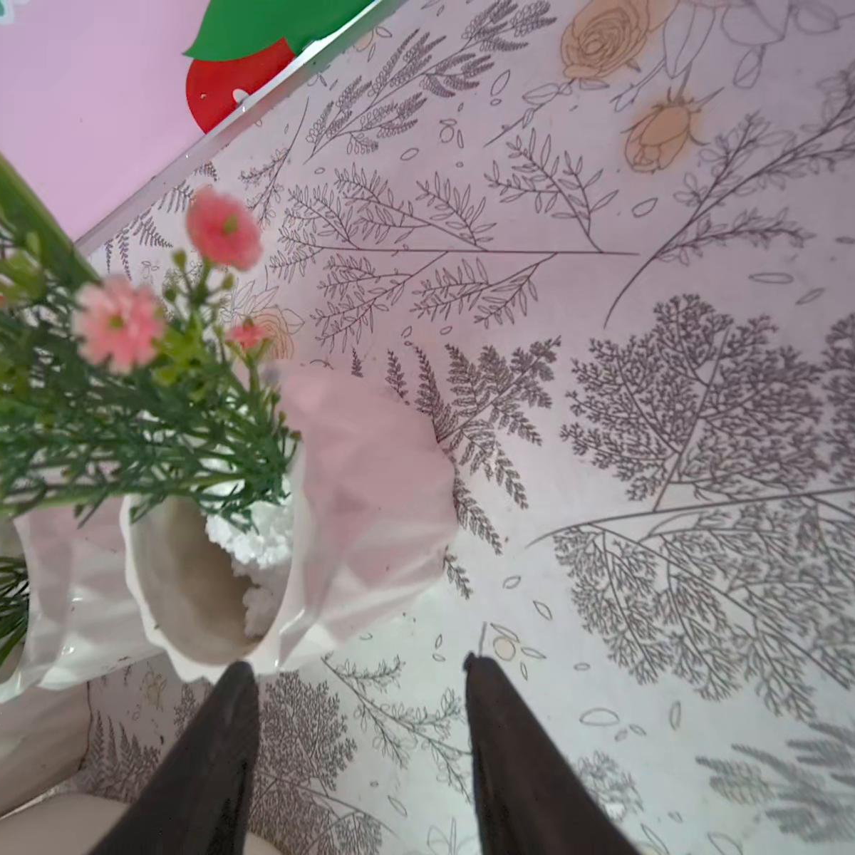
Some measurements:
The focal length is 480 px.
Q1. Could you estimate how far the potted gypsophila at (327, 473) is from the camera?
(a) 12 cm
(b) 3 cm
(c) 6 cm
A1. a

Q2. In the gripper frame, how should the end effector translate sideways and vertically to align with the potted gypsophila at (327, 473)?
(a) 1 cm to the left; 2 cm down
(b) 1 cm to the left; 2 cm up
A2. b

